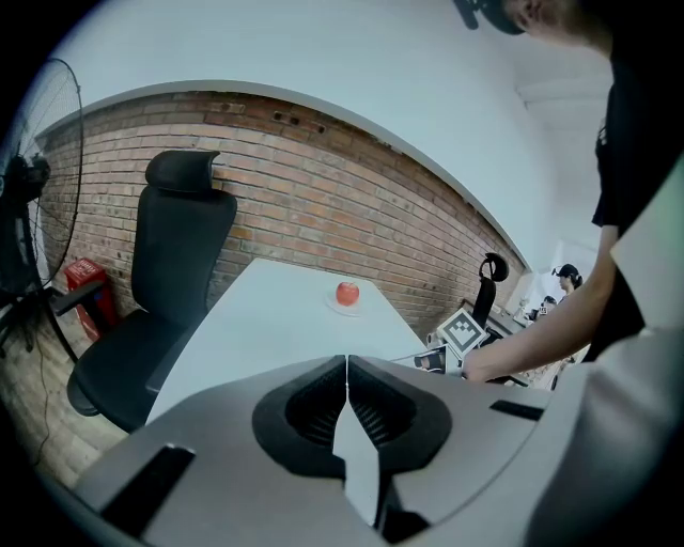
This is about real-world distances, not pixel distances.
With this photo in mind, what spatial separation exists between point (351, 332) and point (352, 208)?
0.572 metres

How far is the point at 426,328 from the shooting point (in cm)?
131.1

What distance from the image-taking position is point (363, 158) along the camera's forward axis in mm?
657

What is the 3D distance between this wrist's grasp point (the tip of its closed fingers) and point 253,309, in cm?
36.8

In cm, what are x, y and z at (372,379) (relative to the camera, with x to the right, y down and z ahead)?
(1.5, 5.7, 7.7)

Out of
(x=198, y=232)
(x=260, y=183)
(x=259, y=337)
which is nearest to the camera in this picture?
(x=259, y=337)

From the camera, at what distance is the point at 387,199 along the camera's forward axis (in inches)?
30.16

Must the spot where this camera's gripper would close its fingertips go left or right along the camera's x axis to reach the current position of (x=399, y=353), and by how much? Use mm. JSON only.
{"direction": "right", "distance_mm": 144}

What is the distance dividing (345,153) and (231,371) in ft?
2.786

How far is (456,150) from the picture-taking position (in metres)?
0.612

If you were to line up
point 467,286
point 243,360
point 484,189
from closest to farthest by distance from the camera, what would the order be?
point 243,360 → point 484,189 → point 467,286

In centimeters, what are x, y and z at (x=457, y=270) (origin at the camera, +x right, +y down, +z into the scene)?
(91.6, -3.0, 113.5)

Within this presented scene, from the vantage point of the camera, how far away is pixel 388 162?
27.18 inches

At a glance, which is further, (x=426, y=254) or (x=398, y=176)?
(x=426, y=254)

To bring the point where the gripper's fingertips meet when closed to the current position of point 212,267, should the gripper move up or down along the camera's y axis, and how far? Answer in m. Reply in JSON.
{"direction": "up", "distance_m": 0.078}

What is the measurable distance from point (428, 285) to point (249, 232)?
1.157 meters

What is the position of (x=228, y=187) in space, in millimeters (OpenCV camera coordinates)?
(-493, -373, 554)

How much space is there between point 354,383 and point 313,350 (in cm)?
26.4

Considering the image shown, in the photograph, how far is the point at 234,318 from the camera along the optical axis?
329mm

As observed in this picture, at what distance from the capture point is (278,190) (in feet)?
2.046

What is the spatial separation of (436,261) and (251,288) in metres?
1.095

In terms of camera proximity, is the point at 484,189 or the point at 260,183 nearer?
the point at 260,183

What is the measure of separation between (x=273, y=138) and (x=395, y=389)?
33.21 inches

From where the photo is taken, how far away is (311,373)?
77 millimetres

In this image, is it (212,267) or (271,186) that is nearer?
(212,267)

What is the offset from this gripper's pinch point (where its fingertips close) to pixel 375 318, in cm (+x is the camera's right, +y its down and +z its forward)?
(10.2, 10.0, 42.7)

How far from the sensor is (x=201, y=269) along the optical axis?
0.463 metres
